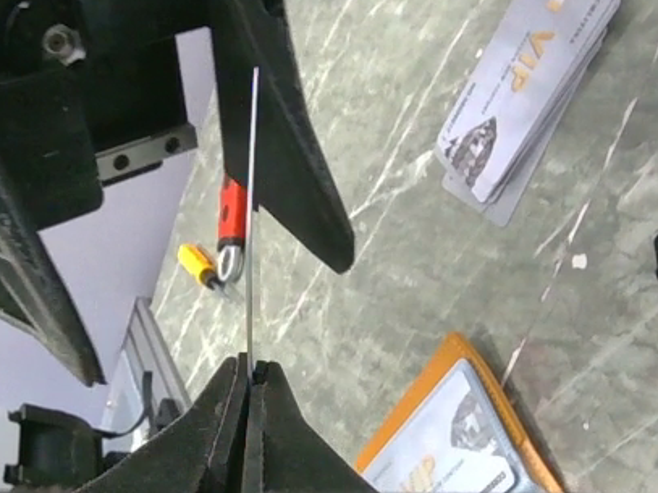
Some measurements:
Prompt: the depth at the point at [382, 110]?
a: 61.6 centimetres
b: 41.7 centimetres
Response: b

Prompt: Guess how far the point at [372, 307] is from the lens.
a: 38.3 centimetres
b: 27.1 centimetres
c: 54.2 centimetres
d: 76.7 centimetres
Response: a

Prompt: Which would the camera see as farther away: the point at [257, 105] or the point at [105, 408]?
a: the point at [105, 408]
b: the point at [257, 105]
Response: a

